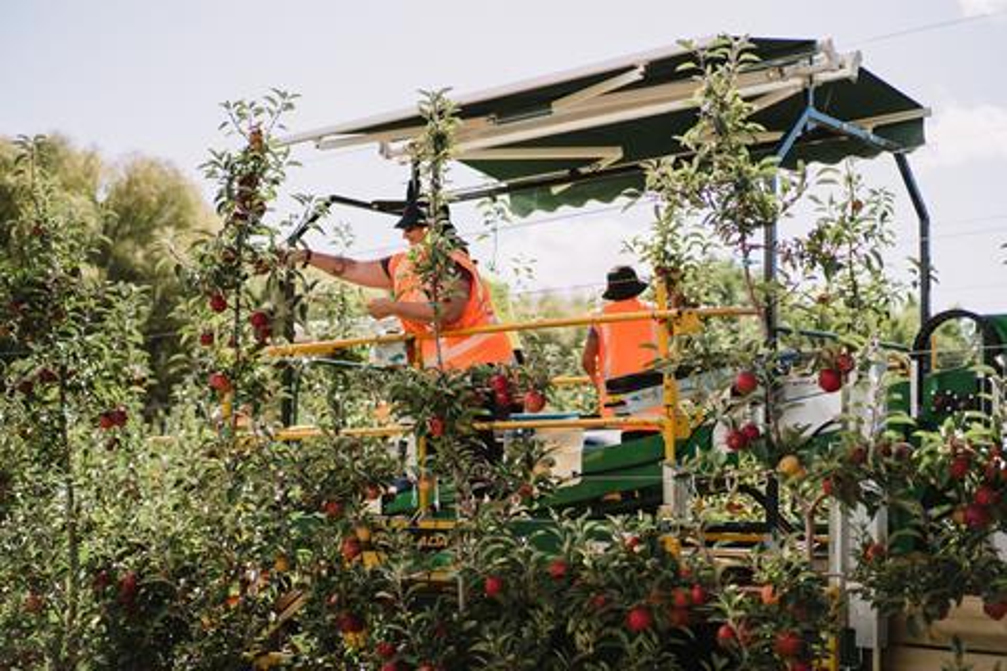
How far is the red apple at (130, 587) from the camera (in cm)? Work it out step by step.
Edges: (129, 570), (128, 603)
True size ≈ 14.3 cm
Size in pixels = √((129 - 128)² + (603 - 570)²) = 33 px
Focal length ≈ 1390 px
Distance = focal length · true size / size in pixels = 1390 · 14.3 / 33 = 602.3 cm
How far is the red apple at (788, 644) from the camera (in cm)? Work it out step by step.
Edges: (773, 644), (803, 644)
True size ≈ 9.2 cm
Size in pixels = 803 - 773 = 30 px
Distance = focal length · true size / size in pixels = 1390 · 9.2 / 30 = 426.3 cm
